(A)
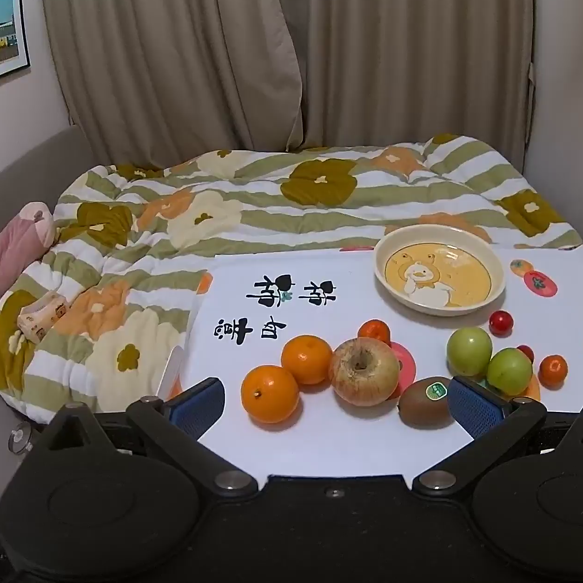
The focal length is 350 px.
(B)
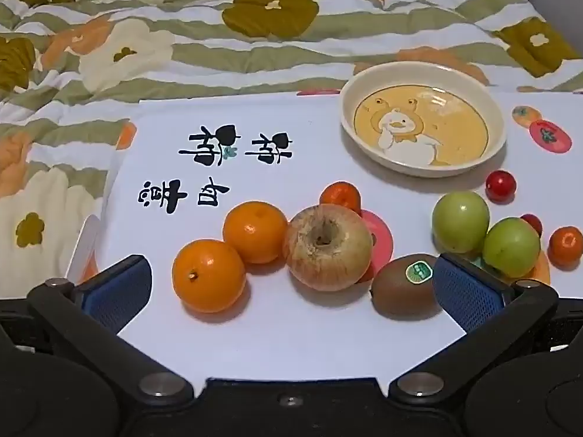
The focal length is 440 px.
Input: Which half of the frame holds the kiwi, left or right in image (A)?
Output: Right
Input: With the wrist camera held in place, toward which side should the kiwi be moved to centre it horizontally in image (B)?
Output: Left
